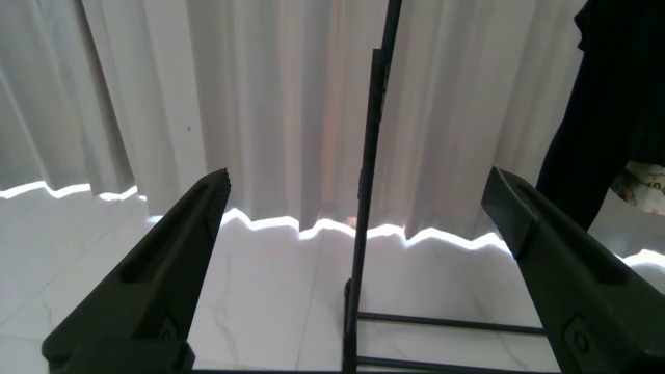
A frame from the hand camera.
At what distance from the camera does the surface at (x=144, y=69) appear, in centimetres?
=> It's 109.2 cm away.
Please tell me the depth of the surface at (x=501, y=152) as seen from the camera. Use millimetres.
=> The depth is 1150 mm.
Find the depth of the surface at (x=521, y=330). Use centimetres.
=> 94.8 cm from the camera.
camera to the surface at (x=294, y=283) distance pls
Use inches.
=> Roughly 41.2 in.
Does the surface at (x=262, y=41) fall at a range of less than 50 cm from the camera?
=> no
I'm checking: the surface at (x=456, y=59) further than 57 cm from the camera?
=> yes
